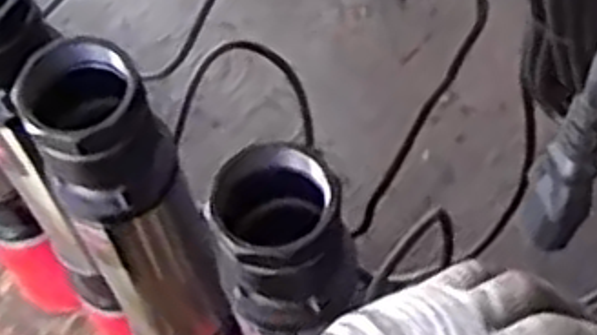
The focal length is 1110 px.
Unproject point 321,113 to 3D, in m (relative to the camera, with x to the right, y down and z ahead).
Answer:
(0.020, -0.048, 0.994)

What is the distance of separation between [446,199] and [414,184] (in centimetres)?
3.1

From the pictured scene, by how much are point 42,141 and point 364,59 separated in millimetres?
554

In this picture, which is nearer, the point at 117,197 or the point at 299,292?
the point at 299,292

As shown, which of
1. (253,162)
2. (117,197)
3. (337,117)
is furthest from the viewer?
(337,117)

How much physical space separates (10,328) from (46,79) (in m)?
0.45

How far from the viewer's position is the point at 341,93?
1.00 meters

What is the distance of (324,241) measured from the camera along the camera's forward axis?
46.5cm

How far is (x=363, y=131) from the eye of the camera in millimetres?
983

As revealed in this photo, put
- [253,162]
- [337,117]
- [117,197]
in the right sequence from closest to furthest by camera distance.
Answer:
[253,162] < [117,197] < [337,117]

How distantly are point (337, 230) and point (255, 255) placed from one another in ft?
0.12

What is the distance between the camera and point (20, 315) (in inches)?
36.43

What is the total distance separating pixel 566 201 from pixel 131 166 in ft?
0.73

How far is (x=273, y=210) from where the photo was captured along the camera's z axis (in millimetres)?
511

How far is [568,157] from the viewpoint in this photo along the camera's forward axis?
1.216 ft

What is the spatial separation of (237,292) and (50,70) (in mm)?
133

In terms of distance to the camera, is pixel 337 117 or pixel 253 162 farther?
pixel 337 117

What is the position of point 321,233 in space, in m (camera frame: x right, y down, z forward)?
(0.009, 0.027, 0.457)

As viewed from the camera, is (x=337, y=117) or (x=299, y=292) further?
(x=337, y=117)

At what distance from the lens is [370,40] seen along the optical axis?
1.02 m

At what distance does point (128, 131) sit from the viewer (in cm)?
50.5

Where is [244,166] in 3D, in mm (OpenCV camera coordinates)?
(-23, 0, 488)

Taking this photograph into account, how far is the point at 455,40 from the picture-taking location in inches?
39.68
